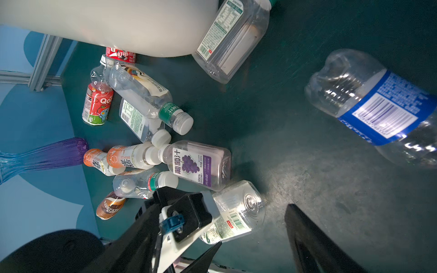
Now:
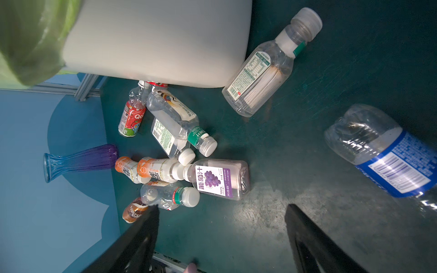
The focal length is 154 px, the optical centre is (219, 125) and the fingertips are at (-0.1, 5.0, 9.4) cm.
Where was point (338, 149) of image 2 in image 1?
[320, 104]
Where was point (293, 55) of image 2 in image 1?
[269, 5]
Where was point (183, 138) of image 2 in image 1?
[154, 117]
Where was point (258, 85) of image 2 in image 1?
[231, 41]
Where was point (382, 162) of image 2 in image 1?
[366, 106]
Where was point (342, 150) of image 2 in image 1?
[324, 103]
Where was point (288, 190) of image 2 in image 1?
[270, 160]
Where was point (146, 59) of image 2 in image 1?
out of view
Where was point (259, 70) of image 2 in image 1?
[231, 21]
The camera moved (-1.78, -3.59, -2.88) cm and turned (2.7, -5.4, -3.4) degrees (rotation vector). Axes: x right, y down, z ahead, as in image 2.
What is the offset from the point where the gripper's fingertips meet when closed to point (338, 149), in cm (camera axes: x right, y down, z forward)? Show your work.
Match in image 1: (320, 104)
Lens distortion: small
With the camera's turn undone = (320, 104) rotated by (-2.7, 5.4, 3.4) degrees = (343, 117)
Shift in y = 117 - 149 = -32 px
Pixels from centre = 117 - 125 = -8 px
Depth = (focal length × move down - pixels from centre × move ahead) / shift = (154 × (-3.59) - (-8) × (-2.88)) / (-32) = (-552.86 - 23.04) / (-32) = -575.9 / (-32) = 18.0 cm
Right of the camera = (x - centre x) × depth / focal length = (338 - 219) × 18.0 / 154 = 13.9 cm
Down from the camera = (y - centre y) × depth / focal length = (149 - 125) × 18.0 / 154 = 2.8 cm
From the fingertips = (right, down, depth) - fingertips = (13.9, 2.8, 18.0) - (-0.1, 5.0, 9.4) = (14.0, -2.2, 8.6) cm
Between the fingers? no
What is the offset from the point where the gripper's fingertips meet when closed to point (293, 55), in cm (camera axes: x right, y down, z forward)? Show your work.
Match in image 1: (269, 5)
Lens distortion: small
With the camera's turn undone = (269, 5) rotated by (-2.7, 5.4, 3.4) degrees = (290, 16)
Shift in y = 16 - 55 = -39 px
Pixels from centre = 16 - 125 = -109 px
Depth = (focal length × move down - pixels from centre × move ahead) / shift = (154 × (-3.59) - (-109) × (-2.88)) / (-39) = (-552.86 - 313.92) / (-39) = -866.78 / (-39) = 22.2 cm
Right of the camera ≈ 10.7 cm
Down from the camera ≈ -9.5 cm
From the fingertips = (right, down, depth) - fingertips = (10.7, -9.5, 22.2) - (-0.1, 5.0, 9.4) = (10.8, -14.5, 12.8) cm
Between the fingers? no
